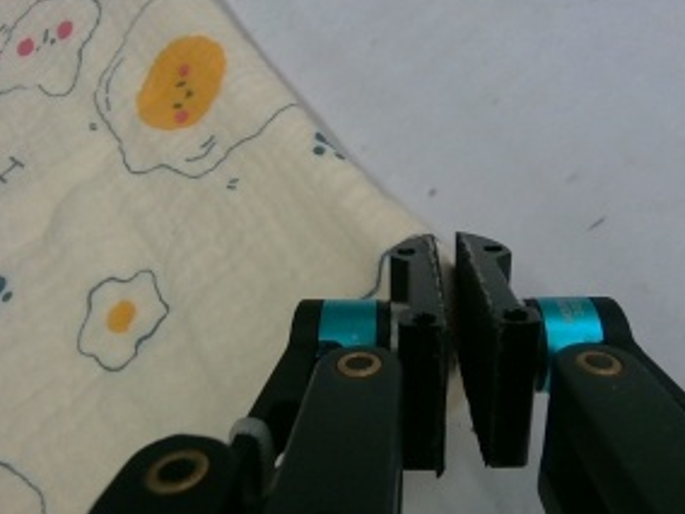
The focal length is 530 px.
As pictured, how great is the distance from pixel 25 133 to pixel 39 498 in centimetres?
14.0

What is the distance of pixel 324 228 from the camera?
0.465ft

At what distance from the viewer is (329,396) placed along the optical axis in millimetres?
63

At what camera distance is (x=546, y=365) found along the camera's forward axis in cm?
7.7

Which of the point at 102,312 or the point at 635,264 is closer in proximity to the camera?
the point at 635,264

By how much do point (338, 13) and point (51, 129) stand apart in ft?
0.38

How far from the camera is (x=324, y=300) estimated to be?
8.9 centimetres

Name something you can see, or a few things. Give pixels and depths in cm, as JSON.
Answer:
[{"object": "cloth", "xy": [97, 249], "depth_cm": 17.5}]

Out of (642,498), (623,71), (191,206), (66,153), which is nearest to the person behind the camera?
(642,498)

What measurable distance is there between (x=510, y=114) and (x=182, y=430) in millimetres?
121

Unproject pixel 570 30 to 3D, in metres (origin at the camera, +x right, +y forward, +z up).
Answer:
(0.070, 0.155, 0.070)

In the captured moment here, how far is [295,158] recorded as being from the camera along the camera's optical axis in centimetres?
16.1

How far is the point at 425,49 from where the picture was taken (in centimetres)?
16.8

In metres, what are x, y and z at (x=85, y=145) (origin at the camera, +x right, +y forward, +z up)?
(-0.091, 0.196, 0.040)

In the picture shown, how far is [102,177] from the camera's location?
0.19m

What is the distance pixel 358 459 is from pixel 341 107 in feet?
0.44

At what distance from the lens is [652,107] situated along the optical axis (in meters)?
0.14

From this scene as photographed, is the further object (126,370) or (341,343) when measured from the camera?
(126,370)
